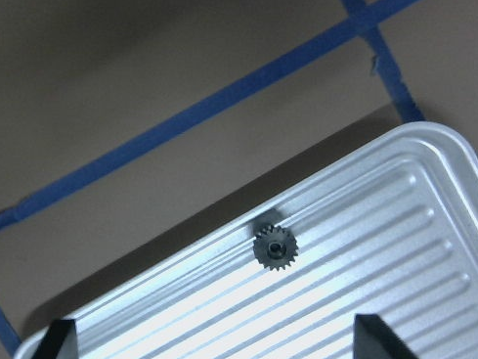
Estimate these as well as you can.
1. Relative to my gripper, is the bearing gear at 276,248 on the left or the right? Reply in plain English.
To center on the bearing gear at 276,248, the arm must translate right.
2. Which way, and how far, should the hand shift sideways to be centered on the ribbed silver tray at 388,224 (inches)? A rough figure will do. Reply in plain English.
The TCP must translate sideways to align with the ribbed silver tray at 388,224, by 4 inches right.
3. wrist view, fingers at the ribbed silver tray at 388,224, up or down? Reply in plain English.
To be aimed dead at the ribbed silver tray at 388,224, I should move in my camera view up.
